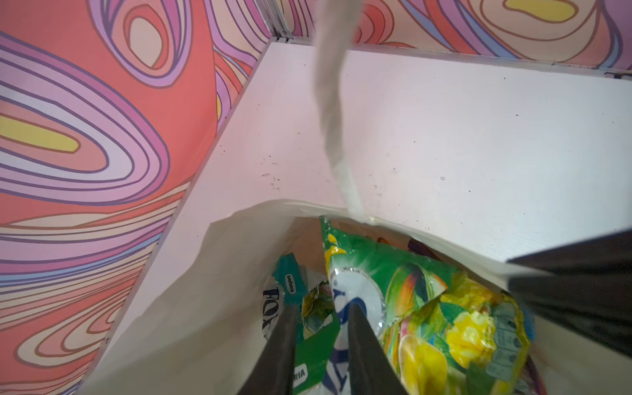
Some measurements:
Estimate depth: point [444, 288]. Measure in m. About 0.126 m
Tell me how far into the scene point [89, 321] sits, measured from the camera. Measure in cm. About 41.7 cm
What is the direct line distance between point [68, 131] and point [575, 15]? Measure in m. About 0.765 m
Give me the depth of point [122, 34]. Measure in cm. About 34.4 cm
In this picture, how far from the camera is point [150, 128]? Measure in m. About 0.413 m
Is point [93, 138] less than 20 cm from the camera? No
